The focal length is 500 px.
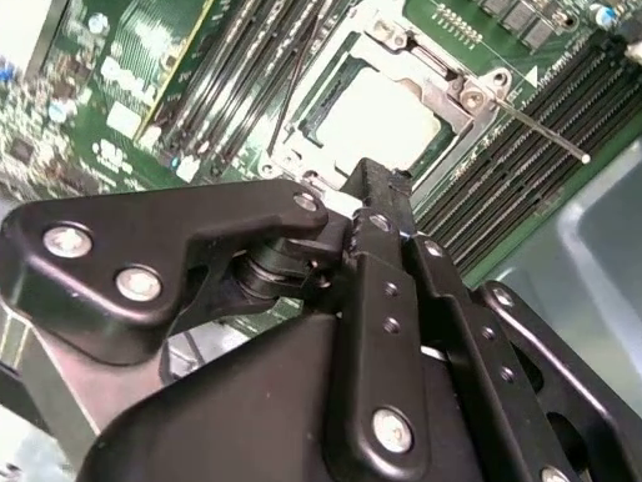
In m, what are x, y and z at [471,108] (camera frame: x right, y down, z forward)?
(0.062, -0.055, 0.199)

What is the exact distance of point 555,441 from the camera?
0.249 feet

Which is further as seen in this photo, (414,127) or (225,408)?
(414,127)

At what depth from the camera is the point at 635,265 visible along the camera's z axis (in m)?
0.17

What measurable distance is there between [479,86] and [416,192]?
2.17 inches

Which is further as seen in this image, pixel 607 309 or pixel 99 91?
pixel 99 91

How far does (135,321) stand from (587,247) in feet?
0.63

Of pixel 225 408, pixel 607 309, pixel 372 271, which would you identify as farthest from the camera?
pixel 607 309

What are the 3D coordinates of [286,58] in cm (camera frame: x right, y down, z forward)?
(-1.4, -7.6, 20.3)

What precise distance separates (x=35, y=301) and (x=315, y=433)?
4.1 cm

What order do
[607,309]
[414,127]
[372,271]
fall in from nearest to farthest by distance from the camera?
[372,271], [607,309], [414,127]

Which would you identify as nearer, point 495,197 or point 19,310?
point 19,310

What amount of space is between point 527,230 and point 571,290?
4.5 cm

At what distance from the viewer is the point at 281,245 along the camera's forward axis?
10.8 centimetres

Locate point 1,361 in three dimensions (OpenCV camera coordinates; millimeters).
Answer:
(-47, 18, 74)

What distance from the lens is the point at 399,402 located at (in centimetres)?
6.9

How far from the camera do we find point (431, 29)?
0.19 meters

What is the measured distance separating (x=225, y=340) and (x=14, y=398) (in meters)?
0.23

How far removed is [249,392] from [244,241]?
0.123 ft

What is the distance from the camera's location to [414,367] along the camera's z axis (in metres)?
0.08

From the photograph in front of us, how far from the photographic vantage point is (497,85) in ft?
0.65

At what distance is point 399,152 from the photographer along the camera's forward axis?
8.32 inches

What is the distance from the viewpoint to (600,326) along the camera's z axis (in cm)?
17.0
